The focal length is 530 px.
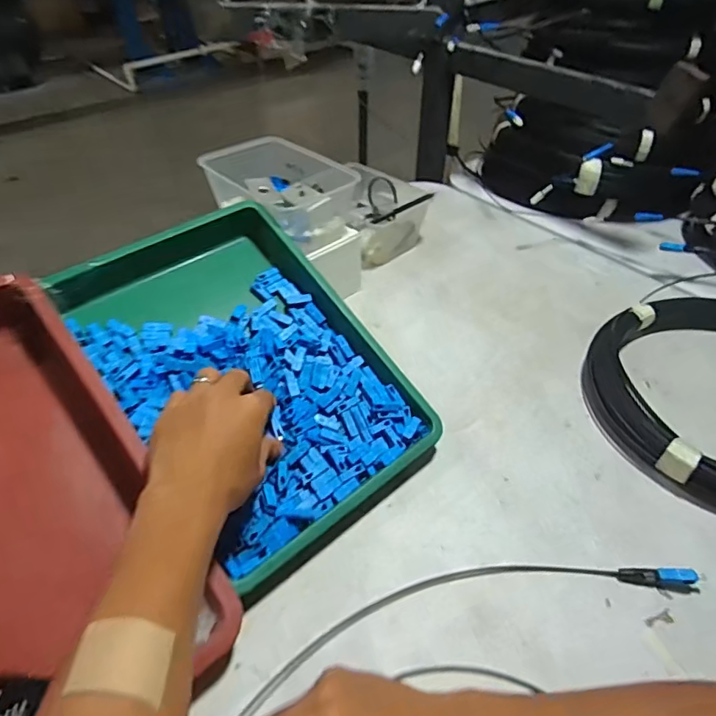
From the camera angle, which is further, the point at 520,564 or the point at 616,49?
the point at 616,49

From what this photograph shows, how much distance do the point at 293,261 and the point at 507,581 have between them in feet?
1.159

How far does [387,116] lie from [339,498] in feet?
5.729

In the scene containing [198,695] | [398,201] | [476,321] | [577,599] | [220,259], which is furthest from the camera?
[220,259]

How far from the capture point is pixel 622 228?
79.5cm

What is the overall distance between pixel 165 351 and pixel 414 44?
2.075ft

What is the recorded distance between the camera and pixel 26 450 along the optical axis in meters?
0.426

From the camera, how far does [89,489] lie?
0.422 metres

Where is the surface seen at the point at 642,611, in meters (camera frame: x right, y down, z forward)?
(0.213, 0.190, 0.397)

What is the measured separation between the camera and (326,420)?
0.489 metres

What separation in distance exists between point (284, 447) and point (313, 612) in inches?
5.24

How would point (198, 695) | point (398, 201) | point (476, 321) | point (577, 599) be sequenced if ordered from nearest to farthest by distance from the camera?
point (198, 695)
point (577, 599)
point (476, 321)
point (398, 201)

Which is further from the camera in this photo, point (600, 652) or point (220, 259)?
point (220, 259)

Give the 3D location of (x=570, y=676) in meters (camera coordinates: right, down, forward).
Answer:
(0.146, 0.219, 0.364)

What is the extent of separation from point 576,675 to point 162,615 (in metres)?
0.286

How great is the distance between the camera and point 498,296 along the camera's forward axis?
0.683 meters

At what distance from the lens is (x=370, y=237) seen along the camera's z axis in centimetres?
73.0

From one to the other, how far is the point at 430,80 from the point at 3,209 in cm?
228.5

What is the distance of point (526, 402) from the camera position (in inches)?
21.89

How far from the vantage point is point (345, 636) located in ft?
1.267

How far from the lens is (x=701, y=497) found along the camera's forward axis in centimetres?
45.3

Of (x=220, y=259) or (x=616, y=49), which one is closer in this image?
(x=616, y=49)

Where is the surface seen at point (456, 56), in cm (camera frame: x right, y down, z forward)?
(15.0, -45.9, 80.9)
